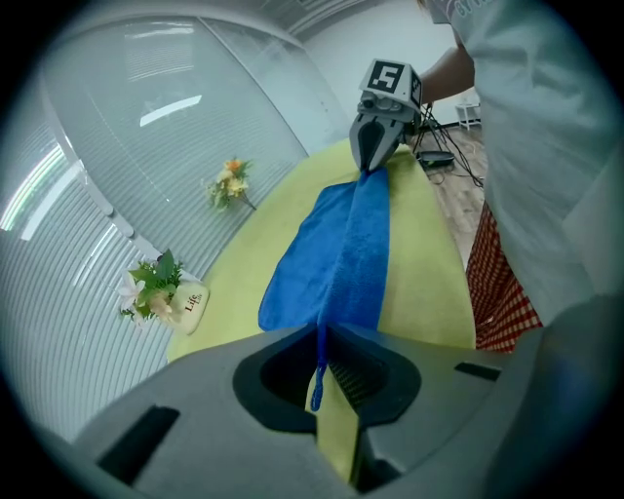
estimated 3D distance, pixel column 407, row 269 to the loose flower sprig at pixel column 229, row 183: 24 inches
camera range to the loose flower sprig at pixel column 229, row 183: 19 inches
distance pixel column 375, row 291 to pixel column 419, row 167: 9 inches
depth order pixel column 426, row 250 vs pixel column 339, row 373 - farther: pixel column 426, row 250
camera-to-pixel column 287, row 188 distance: 22 inches
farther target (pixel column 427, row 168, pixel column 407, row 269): pixel column 427, row 168
